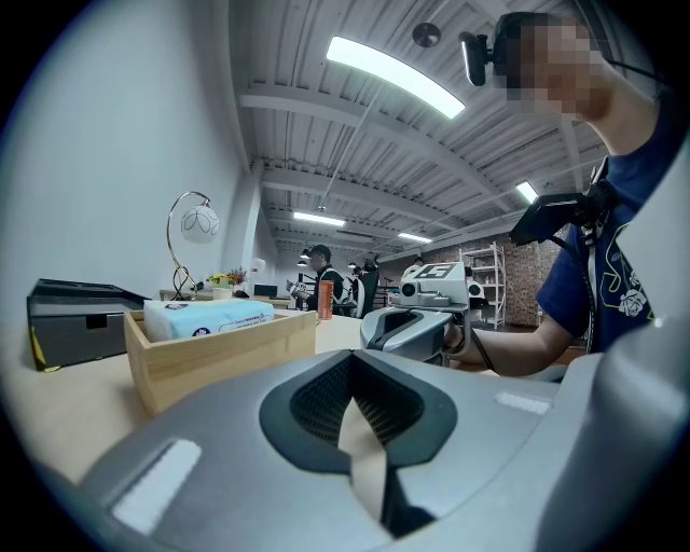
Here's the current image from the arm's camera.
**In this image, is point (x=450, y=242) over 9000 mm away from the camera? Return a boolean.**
false

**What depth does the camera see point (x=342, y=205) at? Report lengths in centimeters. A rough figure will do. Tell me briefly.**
The range from the camera to point (x=342, y=205) is 346 cm.

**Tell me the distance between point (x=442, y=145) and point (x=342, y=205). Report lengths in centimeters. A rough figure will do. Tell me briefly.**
A string stretched from point (x=442, y=145) to point (x=342, y=205) would measure 228 cm.

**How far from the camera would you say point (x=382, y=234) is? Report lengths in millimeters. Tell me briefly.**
The depth of point (x=382, y=234) is 4308 mm.

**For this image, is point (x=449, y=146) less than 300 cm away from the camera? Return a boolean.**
true

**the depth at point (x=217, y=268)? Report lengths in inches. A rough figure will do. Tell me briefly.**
From the lens, point (x=217, y=268) is about 72 in away.

